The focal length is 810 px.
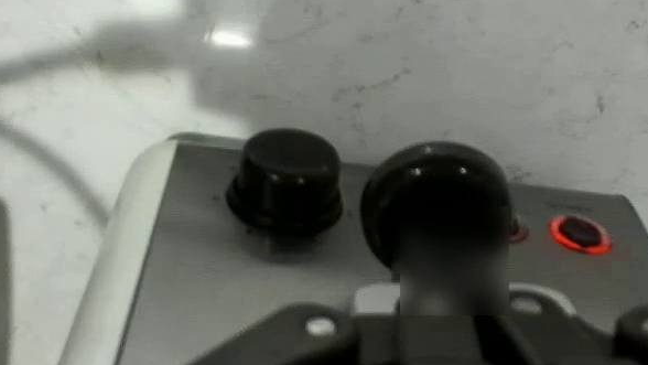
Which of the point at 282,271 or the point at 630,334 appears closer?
the point at 630,334

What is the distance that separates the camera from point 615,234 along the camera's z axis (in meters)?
0.22

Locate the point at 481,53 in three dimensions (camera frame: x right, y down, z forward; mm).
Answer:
(45, -37, 237)

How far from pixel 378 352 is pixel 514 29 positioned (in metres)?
0.14

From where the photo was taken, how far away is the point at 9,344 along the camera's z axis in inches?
11.70

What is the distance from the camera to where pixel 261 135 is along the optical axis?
20.2cm

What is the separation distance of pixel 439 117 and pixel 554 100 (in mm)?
34

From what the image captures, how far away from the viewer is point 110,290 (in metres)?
0.17

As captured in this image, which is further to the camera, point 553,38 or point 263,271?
point 553,38

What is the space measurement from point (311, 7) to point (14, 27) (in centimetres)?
8.4

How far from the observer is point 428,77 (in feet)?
0.79

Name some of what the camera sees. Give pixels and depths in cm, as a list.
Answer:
- black dial [288,183]: 19.0 cm
- red-lit button [581,234]: 21.4 cm

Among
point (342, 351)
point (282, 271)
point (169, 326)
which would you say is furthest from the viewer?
point (282, 271)

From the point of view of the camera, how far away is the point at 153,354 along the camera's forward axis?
0.523ft

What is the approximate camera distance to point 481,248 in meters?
0.16

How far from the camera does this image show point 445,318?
12.6 centimetres

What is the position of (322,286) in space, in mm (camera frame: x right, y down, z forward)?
(-1, 24, 186)

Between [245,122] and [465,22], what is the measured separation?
0.07 m
